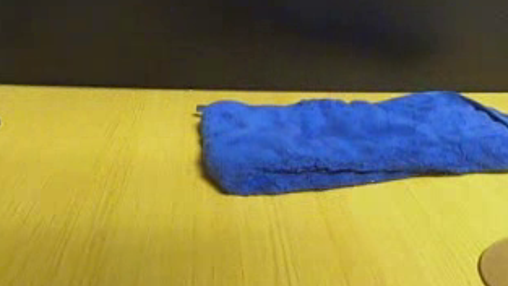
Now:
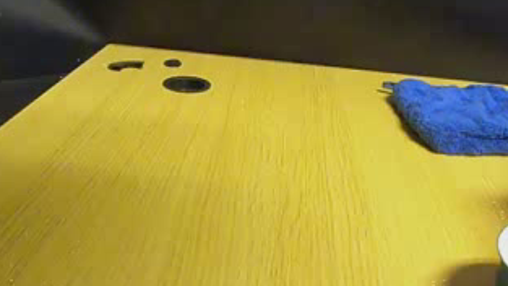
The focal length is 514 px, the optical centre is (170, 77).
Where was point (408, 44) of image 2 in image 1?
[238, 56]
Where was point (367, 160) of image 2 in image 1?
[139, 206]
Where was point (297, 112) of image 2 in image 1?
[78, 151]
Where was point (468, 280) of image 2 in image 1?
out of view
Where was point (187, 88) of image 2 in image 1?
out of view
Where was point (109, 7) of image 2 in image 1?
out of view
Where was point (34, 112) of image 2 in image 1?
out of view
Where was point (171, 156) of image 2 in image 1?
out of view
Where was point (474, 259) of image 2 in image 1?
out of view
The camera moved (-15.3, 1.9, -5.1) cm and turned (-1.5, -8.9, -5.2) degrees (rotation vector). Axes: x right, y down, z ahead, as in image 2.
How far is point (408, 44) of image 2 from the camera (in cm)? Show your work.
In image 1: (238, 56)
Lens distortion: too large to triangulate
Depth ≈ 62.5 cm
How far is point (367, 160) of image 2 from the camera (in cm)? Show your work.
In image 1: (139, 206)
Lens distortion: too large to triangulate
Depth ≈ 43.3 cm
